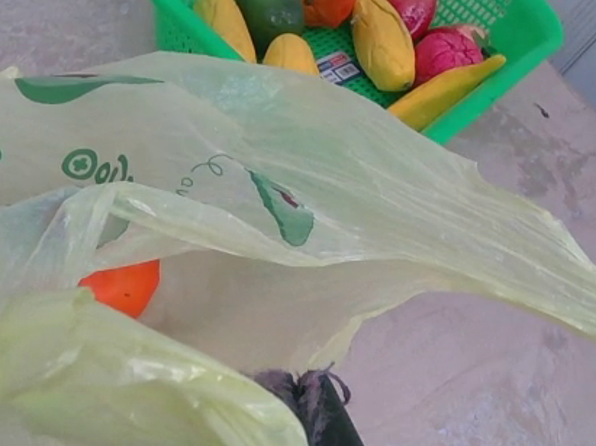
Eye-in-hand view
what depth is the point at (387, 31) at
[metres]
approx. 0.52 m
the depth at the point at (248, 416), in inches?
approx. 3 in
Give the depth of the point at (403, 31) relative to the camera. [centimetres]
approx. 52 cm
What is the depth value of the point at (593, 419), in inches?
approx. 17 in
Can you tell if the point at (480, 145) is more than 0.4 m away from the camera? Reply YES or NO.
YES
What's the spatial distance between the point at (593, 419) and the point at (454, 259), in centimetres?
approx. 28 cm
